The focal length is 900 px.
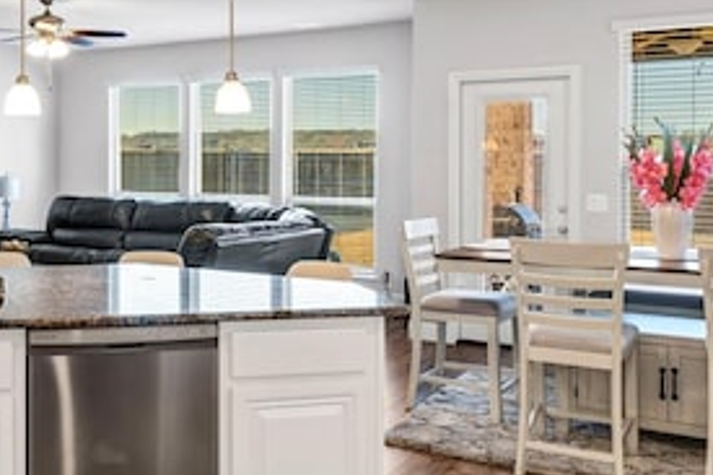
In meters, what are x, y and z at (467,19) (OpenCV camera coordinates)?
(0.80, -1.62, 6.80)

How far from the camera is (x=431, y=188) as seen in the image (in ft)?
22.9

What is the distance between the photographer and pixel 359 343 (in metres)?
3.01

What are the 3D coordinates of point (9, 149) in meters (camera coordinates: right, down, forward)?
(-3.92, -0.99, 9.64)

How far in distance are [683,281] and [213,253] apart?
10.2 feet

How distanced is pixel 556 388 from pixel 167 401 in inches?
97.8

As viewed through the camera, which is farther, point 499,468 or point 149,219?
point 149,219

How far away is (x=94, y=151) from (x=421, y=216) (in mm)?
4776

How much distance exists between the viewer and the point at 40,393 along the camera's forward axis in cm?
264

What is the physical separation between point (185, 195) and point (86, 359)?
281 inches

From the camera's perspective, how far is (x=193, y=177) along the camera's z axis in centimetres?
969

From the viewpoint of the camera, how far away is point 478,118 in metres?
6.83

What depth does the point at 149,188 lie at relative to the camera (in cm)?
995

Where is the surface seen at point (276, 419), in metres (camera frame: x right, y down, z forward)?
(-0.27, 0.58, 2.91)

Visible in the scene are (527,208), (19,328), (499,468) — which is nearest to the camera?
(19,328)

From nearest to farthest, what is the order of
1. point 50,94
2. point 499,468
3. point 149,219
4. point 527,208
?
point 499,468 → point 527,208 → point 149,219 → point 50,94

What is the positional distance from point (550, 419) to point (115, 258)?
15.7 ft

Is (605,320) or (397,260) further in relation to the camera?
(397,260)

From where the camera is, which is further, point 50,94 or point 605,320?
point 50,94

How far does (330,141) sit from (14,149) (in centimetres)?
365

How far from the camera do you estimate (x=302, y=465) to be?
2.95m

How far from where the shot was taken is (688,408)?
14.5 feet

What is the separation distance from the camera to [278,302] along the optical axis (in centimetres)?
300
